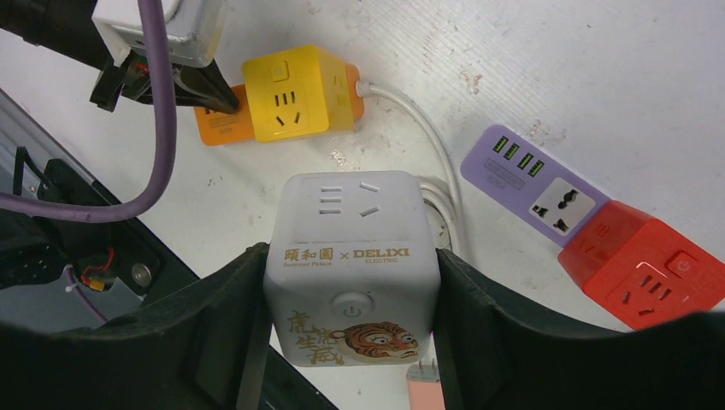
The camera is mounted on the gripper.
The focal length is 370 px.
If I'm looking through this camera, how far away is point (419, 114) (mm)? Looks like 318 millimeters.
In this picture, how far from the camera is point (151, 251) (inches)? I'd estimate 17.5 inches.
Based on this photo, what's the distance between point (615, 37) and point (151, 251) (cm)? Approximately 50.4 centimeters.
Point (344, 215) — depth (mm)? Roughly 130 millimeters from the viewpoint.
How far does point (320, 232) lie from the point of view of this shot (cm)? Roughly 12.4 centimeters.
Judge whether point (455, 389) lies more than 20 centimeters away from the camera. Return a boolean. False
